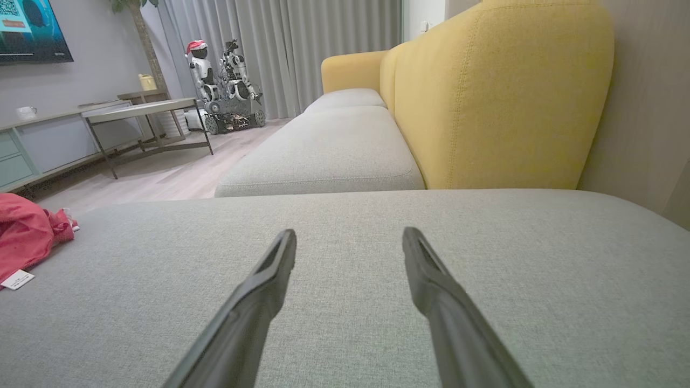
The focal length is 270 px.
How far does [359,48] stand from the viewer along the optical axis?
331.8 centimetres

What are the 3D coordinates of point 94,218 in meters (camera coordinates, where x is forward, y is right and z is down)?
(0.493, -0.481, 0.005)

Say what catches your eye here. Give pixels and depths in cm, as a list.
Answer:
- metal-legged table [139,107]: 191.7 cm

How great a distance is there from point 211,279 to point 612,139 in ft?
2.36

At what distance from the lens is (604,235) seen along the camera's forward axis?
306mm

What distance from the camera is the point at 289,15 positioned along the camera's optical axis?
319.3 cm

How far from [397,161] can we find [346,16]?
335.3 cm

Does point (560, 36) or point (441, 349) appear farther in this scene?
point (560, 36)

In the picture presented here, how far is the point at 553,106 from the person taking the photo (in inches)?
19.03

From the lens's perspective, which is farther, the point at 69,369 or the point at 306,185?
the point at 306,185

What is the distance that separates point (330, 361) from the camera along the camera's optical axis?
0.20m

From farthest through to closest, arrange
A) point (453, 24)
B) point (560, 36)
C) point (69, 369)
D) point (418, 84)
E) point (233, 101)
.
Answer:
point (233, 101) → point (418, 84) → point (453, 24) → point (560, 36) → point (69, 369)

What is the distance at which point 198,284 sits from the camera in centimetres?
28.5

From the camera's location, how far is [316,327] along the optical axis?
228 millimetres

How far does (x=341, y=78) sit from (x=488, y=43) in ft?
8.36

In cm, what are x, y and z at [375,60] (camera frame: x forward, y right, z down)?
(255.1, 29.7, -150.3)

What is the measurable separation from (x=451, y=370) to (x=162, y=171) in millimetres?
2424

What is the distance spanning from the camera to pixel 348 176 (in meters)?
0.66
